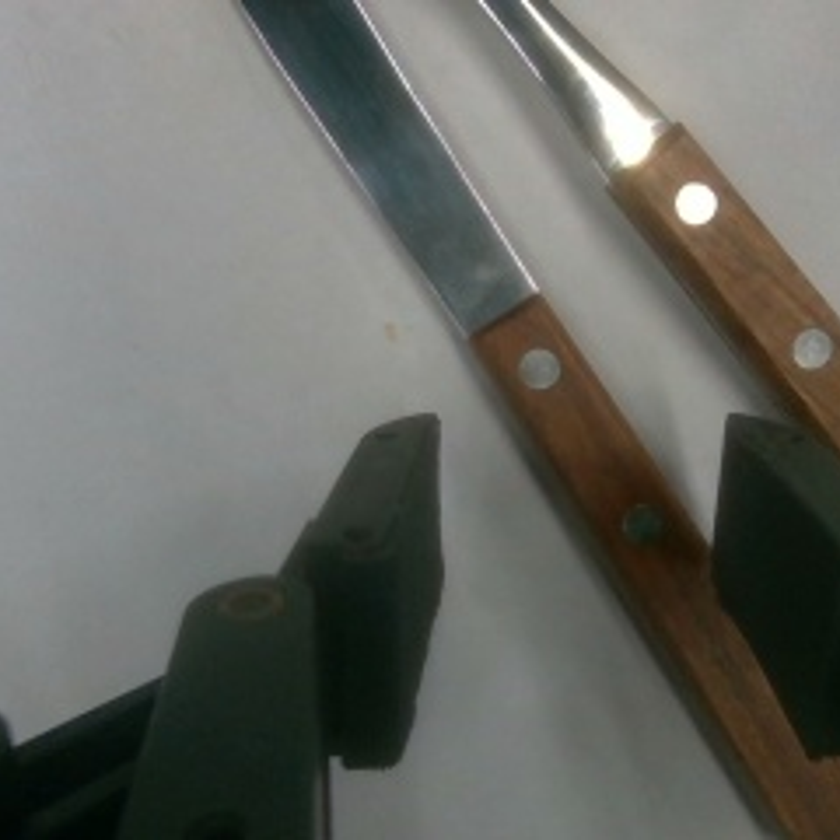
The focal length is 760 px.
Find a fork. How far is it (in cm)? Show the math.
Pixel: (785, 330)
Endpoints: (732, 336), (802, 279)
Size in the image = sqrt((802 - 732)**2 + (336 - 279)**2) = 90 px
Real size ~ 1.3 cm
Distance = focal length * real size / size in the image = 760 * 1.3 / 90 = 11.0 cm
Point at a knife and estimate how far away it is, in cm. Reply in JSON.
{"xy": [593, 456], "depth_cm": 11.5}
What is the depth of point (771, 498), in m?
0.081
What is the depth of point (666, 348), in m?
0.123
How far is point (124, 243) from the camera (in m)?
0.119
